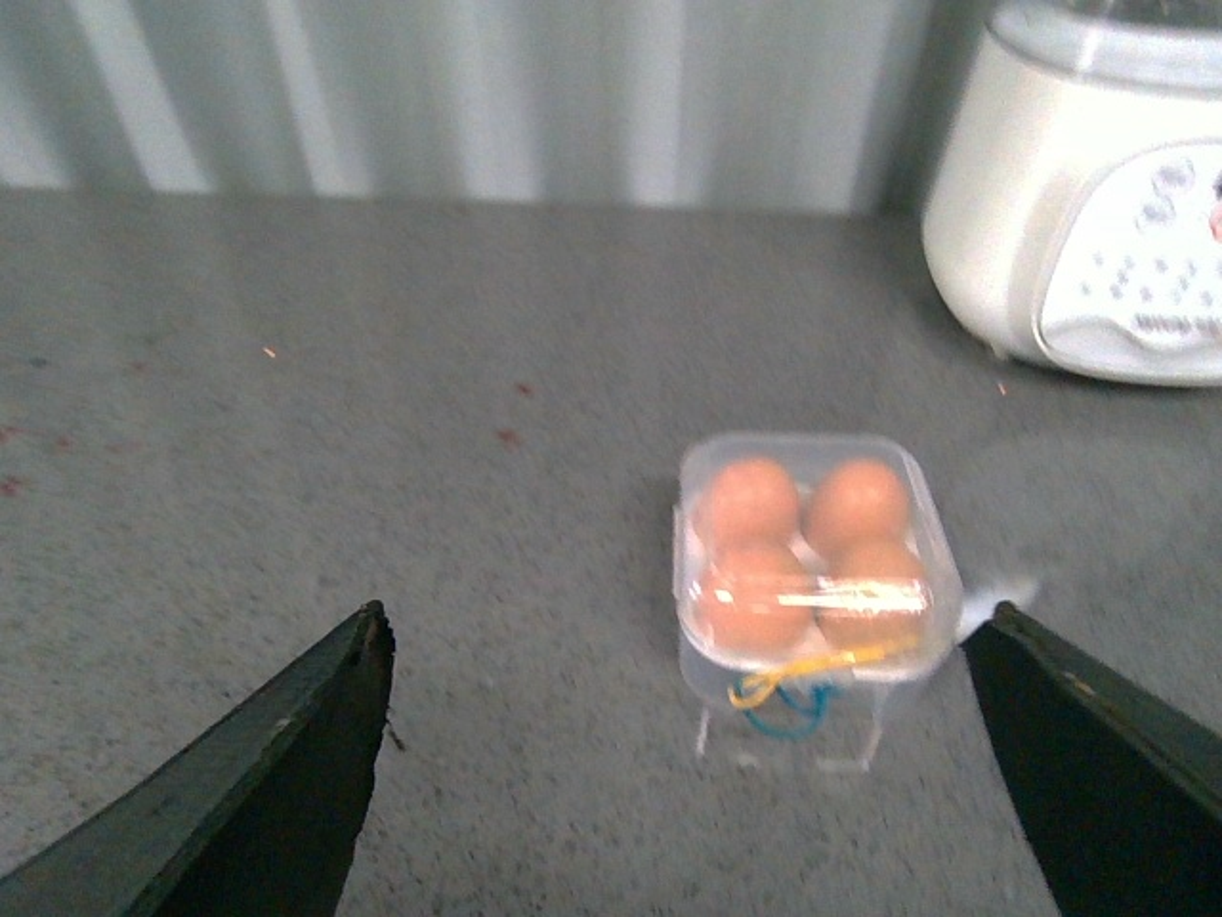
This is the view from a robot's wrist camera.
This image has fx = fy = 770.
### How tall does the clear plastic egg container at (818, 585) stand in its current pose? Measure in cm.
6.3

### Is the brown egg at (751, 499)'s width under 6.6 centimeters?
Yep.

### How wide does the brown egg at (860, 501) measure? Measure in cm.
3.9

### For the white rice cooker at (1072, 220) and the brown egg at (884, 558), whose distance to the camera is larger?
white rice cooker

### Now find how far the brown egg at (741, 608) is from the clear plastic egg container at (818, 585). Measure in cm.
3.0

